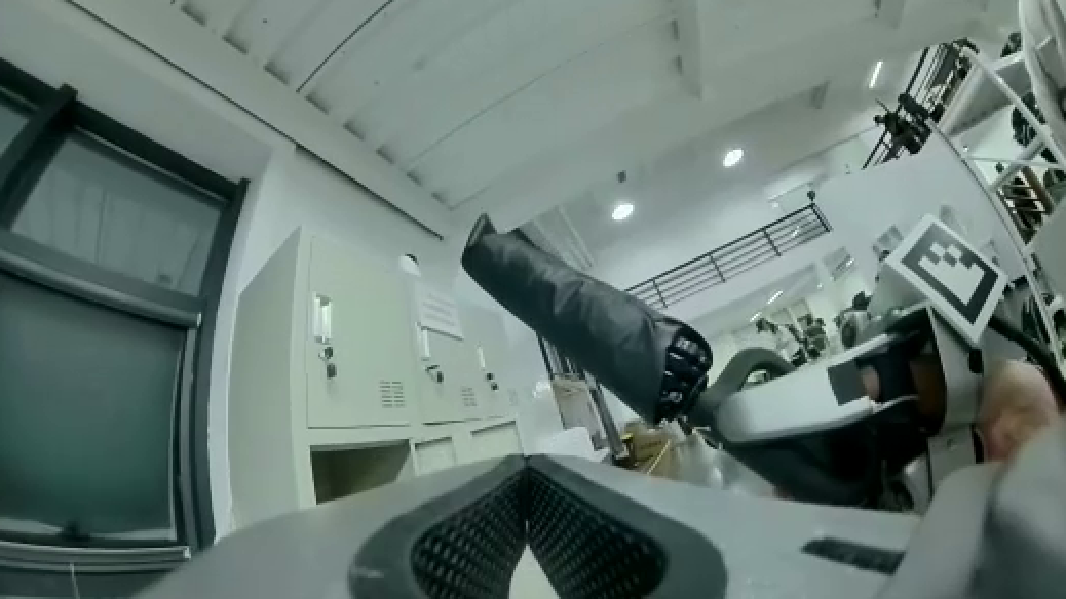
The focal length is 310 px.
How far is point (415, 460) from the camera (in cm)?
63.2
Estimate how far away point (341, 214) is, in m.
1.36
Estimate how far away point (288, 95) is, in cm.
107.5
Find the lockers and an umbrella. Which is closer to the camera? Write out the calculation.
Lockers: pixel (362, 380), depth ≈ 60.4 cm
Umbrella: pixel (578, 314), depth ≈ 20.0 cm
Comparison: 20.0 < 60.4
Answer: umbrella
